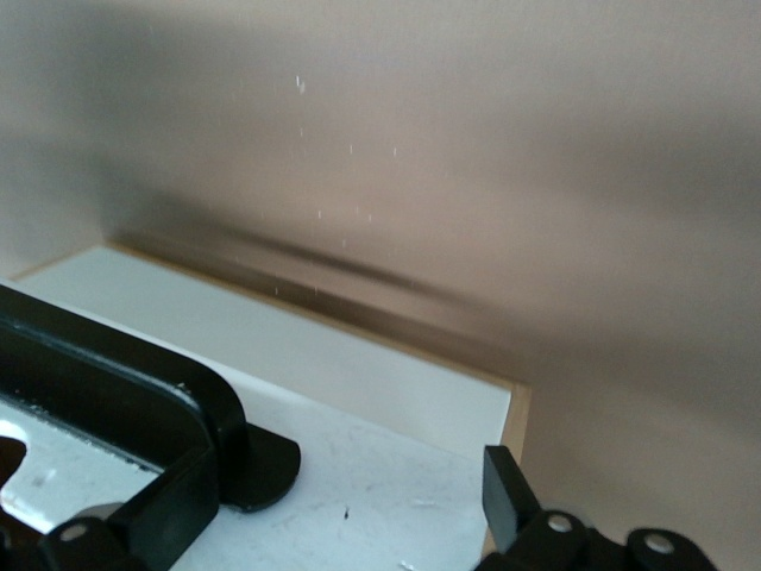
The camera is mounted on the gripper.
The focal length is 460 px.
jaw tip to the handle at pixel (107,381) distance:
9.1 centimetres
